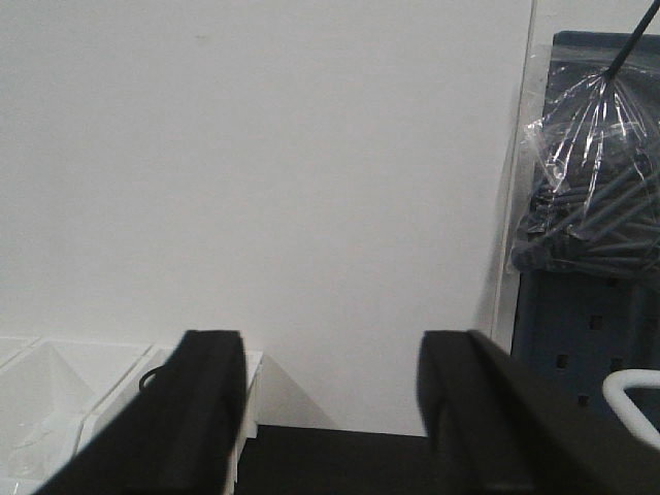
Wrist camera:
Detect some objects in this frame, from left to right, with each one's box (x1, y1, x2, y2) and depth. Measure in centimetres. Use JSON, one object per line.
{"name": "white plastic bin", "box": [0, 339, 148, 495], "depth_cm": 71.2}
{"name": "white panel", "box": [0, 0, 531, 434], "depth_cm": 67.3}
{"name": "white plastic bin", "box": [77, 345, 173, 451], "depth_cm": 62.7}
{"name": "white plastic bin", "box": [225, 351, 263, 495], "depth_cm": 71.0}
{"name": "clear plastic bag", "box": [510, 46, 660, 280], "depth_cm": 58.8}
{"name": "dark blue metal panel", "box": [513, 32, 660, 426], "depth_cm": 65.6}
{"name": "white curved tube", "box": [602, 369, 660, 450], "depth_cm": 50.6}

